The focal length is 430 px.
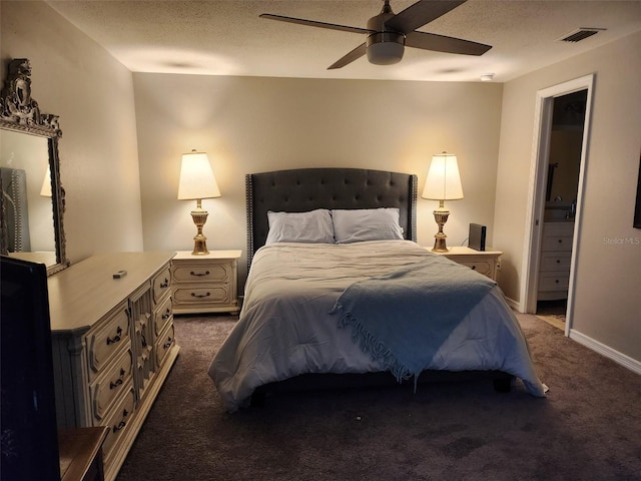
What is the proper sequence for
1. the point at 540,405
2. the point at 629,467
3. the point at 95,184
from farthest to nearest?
the point at 95,184, the point at 540,405, the point at 629,467

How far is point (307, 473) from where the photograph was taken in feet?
6.39

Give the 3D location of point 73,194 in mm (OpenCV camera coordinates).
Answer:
(-1599, -295, 2775)

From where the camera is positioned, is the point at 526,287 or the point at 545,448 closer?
the point at 545,448

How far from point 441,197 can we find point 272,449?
3.02 metres

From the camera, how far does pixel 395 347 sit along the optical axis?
2.41 metres

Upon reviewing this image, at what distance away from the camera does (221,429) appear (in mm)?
2291

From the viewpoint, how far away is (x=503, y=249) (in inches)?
184

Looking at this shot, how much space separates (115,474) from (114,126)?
2.75 meters

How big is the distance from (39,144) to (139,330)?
1144mm

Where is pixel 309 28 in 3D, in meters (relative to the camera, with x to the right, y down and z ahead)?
(-0.07, -1.43, 2.89)

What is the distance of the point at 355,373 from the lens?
246 centimetres

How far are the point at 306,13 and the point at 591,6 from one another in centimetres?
169

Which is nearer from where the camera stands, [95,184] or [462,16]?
[462,16]

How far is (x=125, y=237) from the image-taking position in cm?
384

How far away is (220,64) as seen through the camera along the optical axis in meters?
3.86

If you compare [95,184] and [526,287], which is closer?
[95,184]

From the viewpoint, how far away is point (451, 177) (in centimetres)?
434

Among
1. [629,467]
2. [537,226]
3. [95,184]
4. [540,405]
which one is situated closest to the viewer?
[629,467]

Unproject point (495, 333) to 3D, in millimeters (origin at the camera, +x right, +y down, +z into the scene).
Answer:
(1033, 548, 2533)

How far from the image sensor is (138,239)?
4238mm

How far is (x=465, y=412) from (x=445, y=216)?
2381 millimetres

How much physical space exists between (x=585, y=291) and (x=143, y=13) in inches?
150
